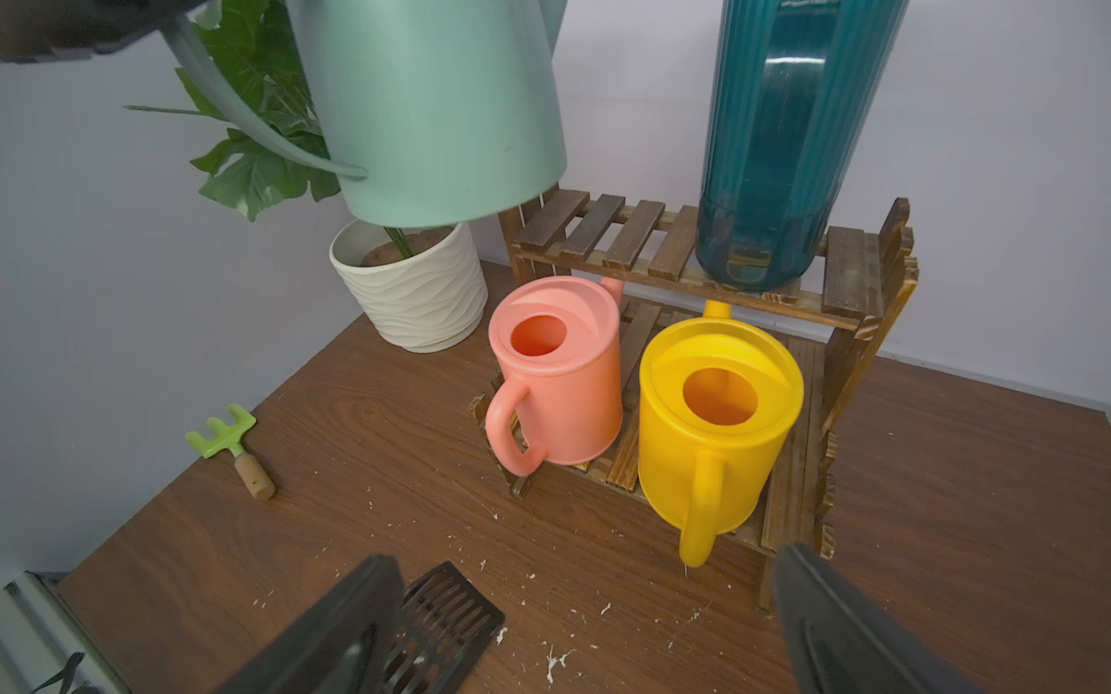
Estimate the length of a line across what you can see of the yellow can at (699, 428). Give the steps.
Real size ≈ 13.8 cm
Edge pixels: (659, 514), (749, 325)
Size in pixels = √((749 − 659)² + (514 − 325)²) = 209 px
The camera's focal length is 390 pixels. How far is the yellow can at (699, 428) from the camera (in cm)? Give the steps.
Depth = focal length × real size ÷ size in pixels = 390 × 13.8 ÷ 209 = 25.8 cm
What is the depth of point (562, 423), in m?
0.29
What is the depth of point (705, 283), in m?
0.29
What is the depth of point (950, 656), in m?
0.34
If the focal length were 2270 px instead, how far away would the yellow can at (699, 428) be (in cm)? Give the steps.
Depth = focal length × real size ÷ size in pixels = 2270 × 13.8 ÷ 209 = 149.9 cm
